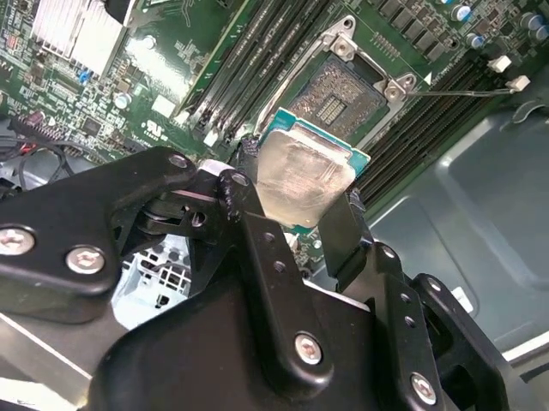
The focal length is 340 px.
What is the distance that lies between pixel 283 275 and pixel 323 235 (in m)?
0.076

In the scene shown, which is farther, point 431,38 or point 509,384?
point 431,38

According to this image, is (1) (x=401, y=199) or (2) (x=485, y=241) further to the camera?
(1) (x=401, y=199)

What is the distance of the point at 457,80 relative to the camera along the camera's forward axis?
0.223 metres

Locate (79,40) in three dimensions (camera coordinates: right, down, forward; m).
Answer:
(-0.118, -0.100, 0.205)

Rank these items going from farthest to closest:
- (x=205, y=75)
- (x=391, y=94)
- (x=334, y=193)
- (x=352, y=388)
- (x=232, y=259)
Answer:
(x=391, y=94)
(x=205, y=75)
(x=334, y=193)
(x=232, y=259)
(x=352, y=388)

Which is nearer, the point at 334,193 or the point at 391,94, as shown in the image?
the point at 334,193

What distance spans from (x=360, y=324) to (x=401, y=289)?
0.064ft

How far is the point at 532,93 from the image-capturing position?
21.7 centimetres

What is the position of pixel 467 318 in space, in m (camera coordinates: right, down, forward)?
(0.060, 0.035, 0.103)

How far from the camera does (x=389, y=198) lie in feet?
0.908

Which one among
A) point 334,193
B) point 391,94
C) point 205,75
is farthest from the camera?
point 391,94

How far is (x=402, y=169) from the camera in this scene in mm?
261

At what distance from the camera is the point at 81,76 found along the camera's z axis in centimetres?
22.5

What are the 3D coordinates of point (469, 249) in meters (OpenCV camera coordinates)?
(0.116, 0.027, 0.198)

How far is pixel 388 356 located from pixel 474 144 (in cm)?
22.0

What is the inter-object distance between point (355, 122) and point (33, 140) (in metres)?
0.232

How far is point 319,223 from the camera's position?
159mm

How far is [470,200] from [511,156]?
3.6 cm

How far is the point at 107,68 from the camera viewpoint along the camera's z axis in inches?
8.61

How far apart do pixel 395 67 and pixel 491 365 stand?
0.617ft

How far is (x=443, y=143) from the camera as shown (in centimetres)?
24.8

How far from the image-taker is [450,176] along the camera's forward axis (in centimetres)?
24.4
